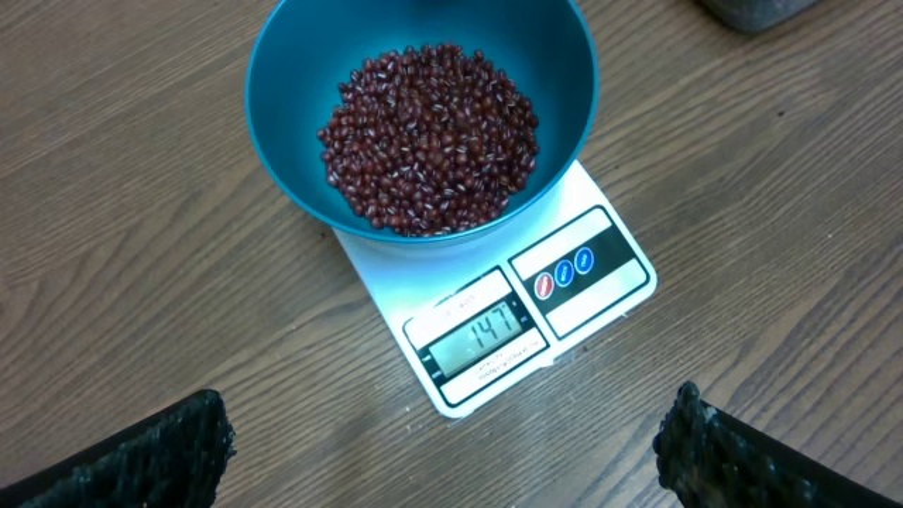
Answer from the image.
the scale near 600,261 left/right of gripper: right
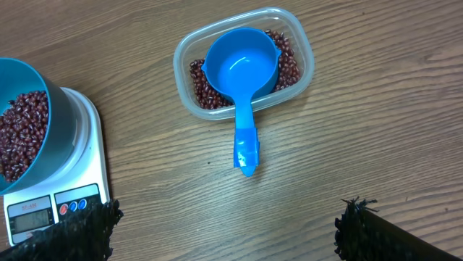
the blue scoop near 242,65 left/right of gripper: right
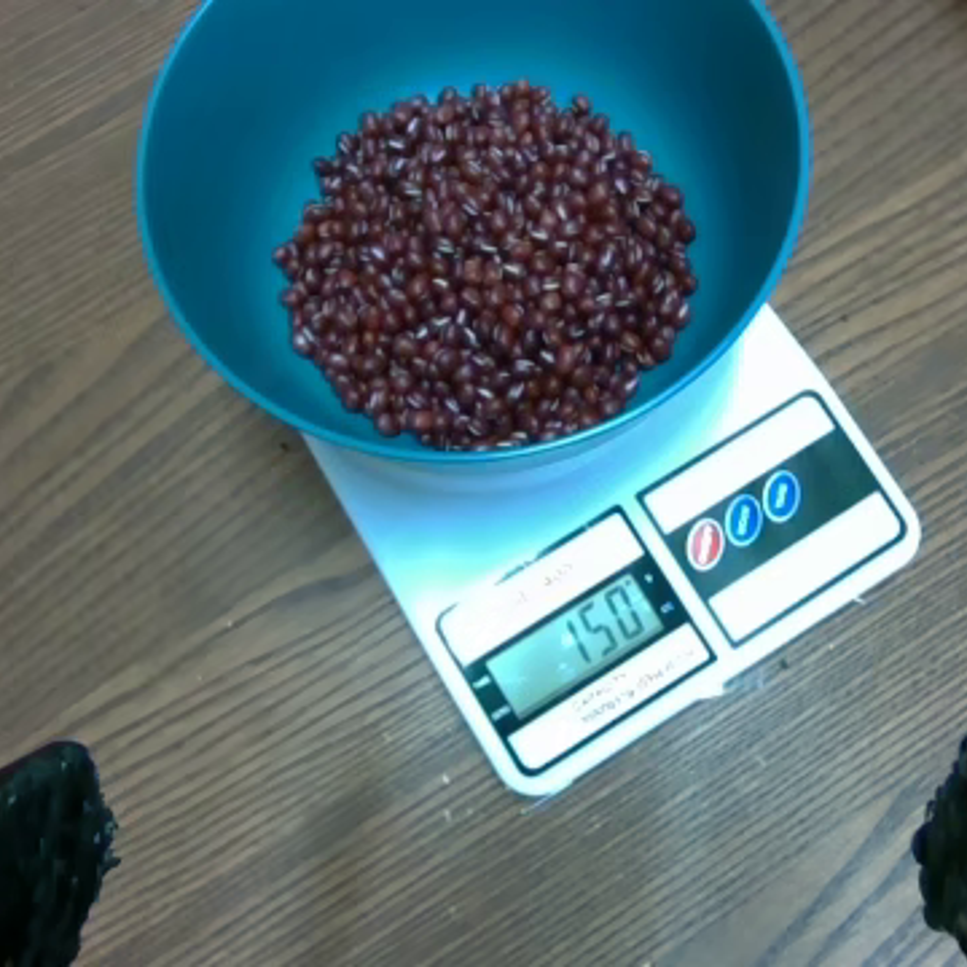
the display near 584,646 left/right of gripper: right
